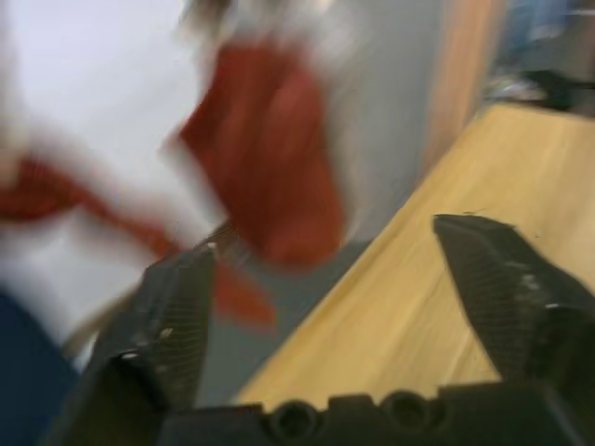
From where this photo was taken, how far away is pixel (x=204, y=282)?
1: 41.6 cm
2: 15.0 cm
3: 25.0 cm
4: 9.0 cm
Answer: 4: 9.0 cm
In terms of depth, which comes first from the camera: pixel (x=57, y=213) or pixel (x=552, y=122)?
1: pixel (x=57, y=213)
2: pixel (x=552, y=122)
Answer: 1: pixel (x=57, y=213)
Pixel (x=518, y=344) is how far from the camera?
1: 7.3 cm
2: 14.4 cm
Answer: 1: 7.3 cm
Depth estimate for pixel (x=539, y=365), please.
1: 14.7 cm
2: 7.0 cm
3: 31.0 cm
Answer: 2: 7.0 cm
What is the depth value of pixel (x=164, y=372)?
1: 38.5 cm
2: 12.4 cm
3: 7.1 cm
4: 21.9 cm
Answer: 3: 7.1 cm
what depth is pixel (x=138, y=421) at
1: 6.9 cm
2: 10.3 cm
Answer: 1: 6.9 cm
